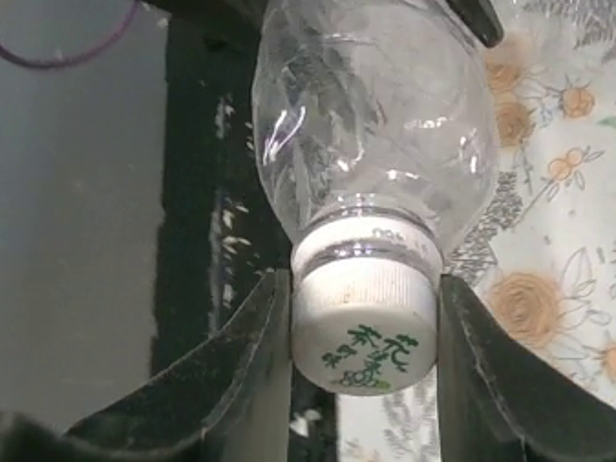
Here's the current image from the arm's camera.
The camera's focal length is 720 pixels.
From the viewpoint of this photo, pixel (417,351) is 135 millimeters away.
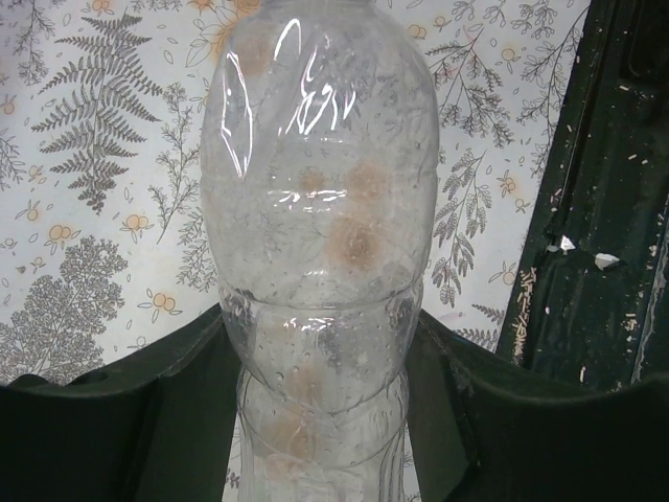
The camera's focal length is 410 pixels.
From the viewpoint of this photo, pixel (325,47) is 76 millimeters away.
